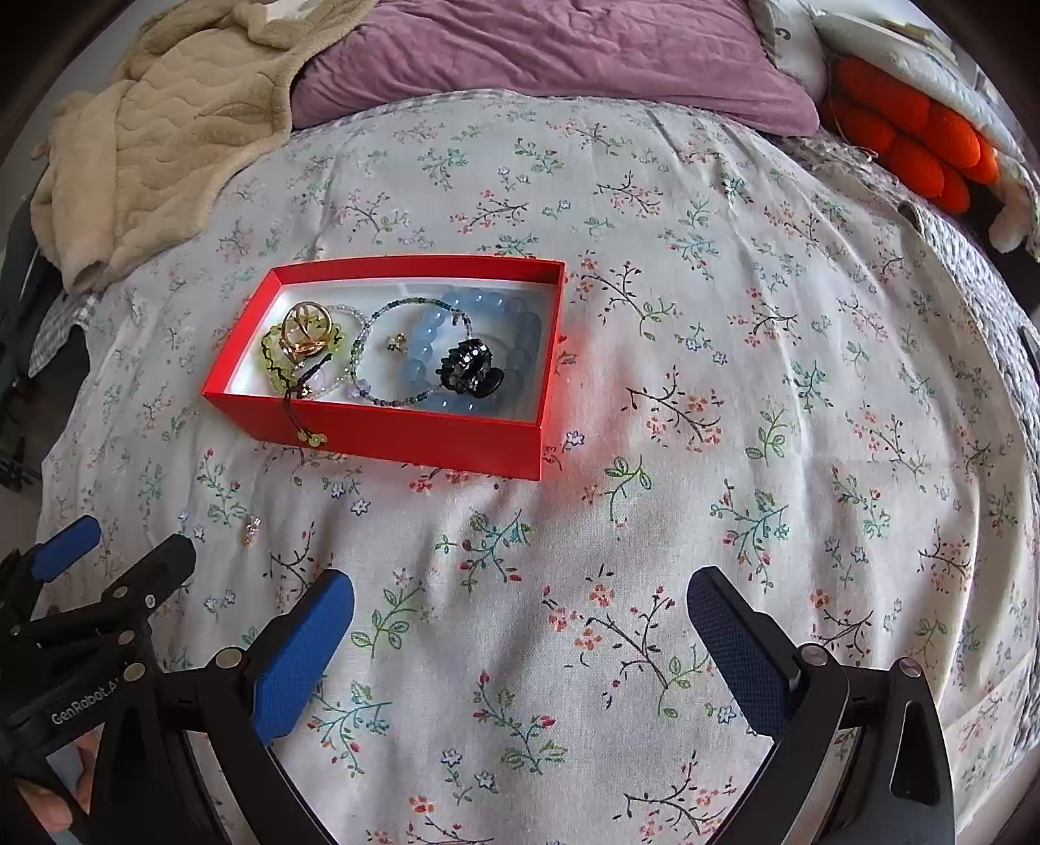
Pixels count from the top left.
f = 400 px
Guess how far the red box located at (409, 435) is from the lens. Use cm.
The depth of the red box located at (409, 435) is 16.7 cm.

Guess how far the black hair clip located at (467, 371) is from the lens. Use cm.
The depth of the black hair clip located at (467, 371) is 16.4 cm.

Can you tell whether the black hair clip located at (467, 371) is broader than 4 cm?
No

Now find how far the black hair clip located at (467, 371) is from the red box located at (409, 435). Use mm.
Between the red box located at (409, 435) and the black hair clip located at (467, 371), the distance is 37 mm.

